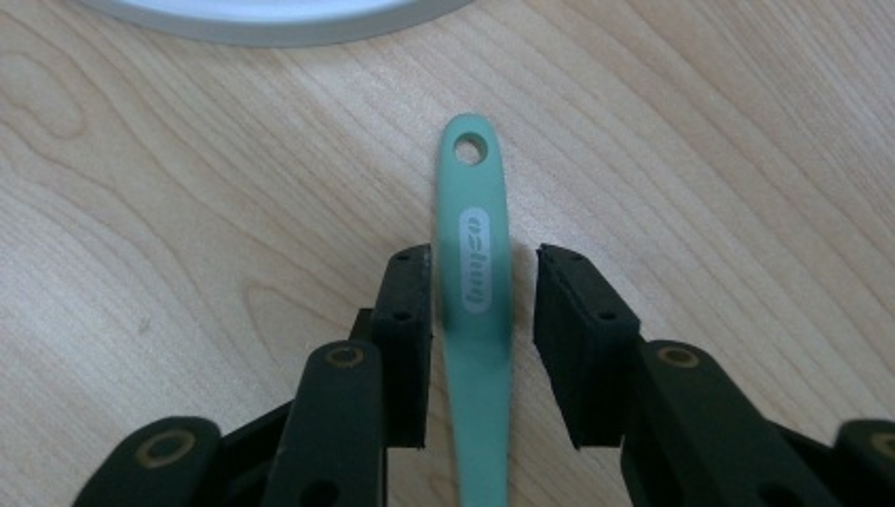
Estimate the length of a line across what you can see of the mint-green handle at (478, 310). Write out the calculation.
Actual size ≈ 1.4 cm
Edge pixels: (443, 312), (512, 309)
Size in pixels = √((512 - 443)² + (312 - 309)²) = 69 px
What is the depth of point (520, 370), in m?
0.117
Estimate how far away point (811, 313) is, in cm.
12.1
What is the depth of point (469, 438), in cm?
9.5
